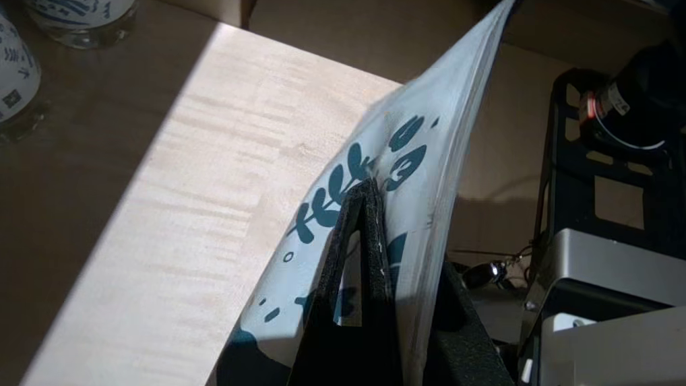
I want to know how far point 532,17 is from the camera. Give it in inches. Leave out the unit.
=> 55.2
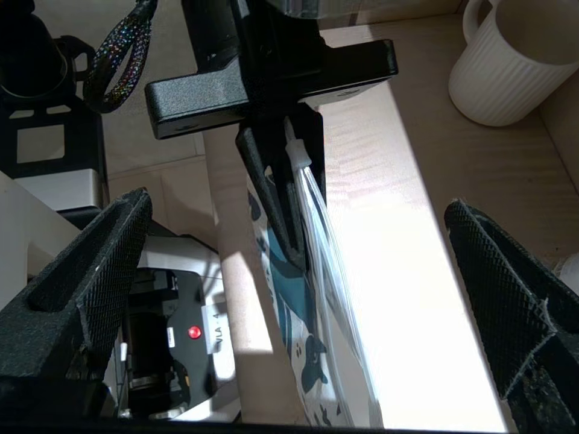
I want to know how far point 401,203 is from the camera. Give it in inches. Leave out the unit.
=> 15.3
